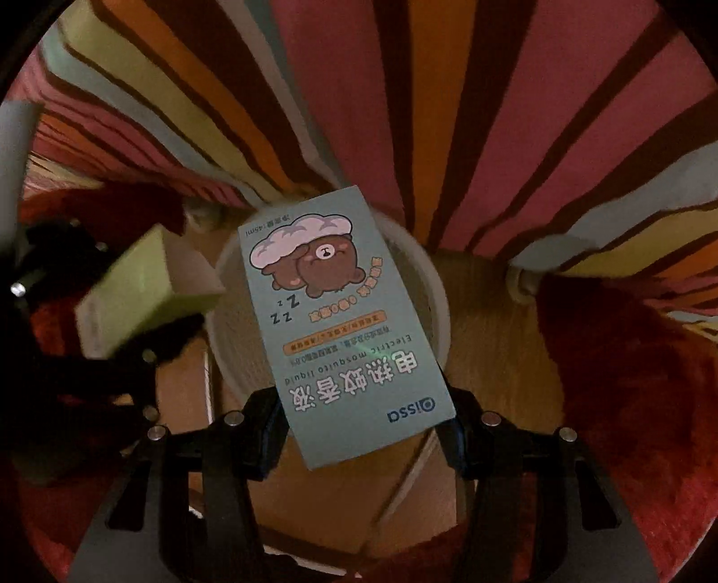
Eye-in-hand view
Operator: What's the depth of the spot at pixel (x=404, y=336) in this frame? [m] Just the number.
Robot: 0.075
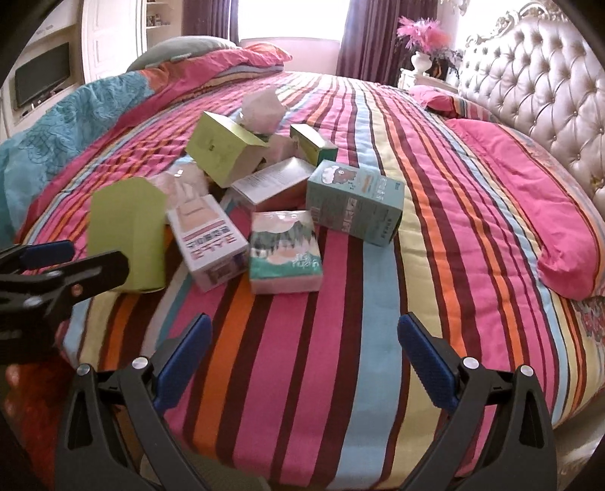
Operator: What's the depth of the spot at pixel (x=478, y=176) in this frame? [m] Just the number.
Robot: 0.358
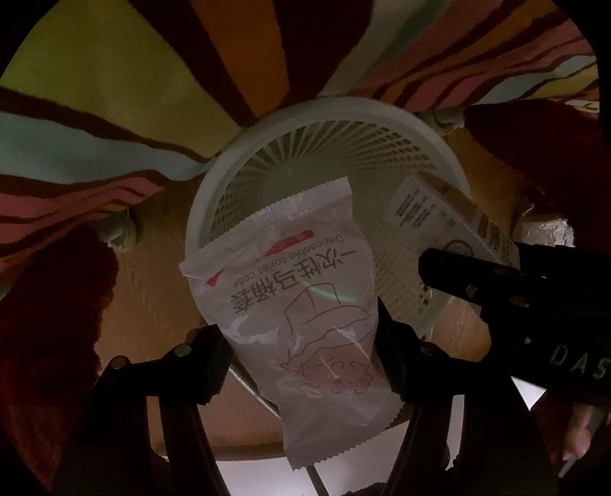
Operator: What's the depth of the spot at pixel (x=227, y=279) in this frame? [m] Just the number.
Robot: 0.086
